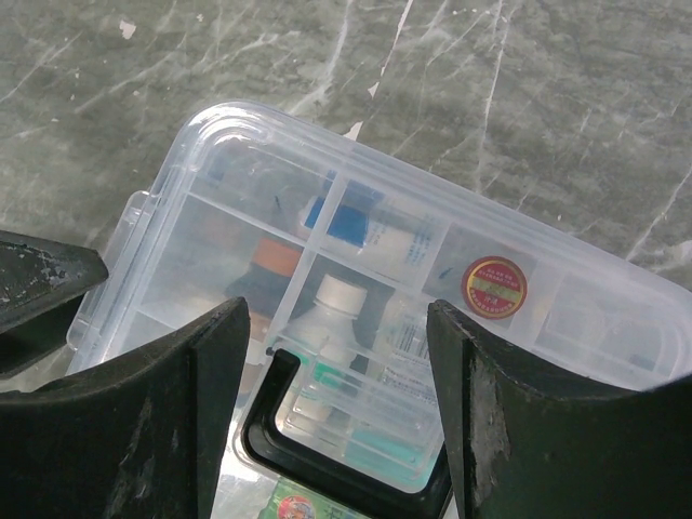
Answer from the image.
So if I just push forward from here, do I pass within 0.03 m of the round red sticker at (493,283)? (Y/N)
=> N
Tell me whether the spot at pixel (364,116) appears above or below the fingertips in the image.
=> above
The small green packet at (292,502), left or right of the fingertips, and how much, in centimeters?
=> 2.0 cm left
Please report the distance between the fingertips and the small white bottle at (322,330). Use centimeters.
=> 1.6 cm
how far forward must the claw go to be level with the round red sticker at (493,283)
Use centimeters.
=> 1.0 cm
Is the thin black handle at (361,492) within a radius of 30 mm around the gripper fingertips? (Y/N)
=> N
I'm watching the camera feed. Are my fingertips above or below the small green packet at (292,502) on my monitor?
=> above
